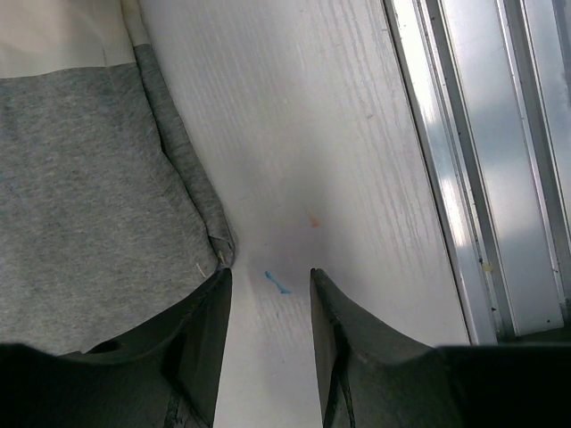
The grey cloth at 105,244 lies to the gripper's left.
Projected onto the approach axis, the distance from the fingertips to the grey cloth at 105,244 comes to 2.7 centimeters.
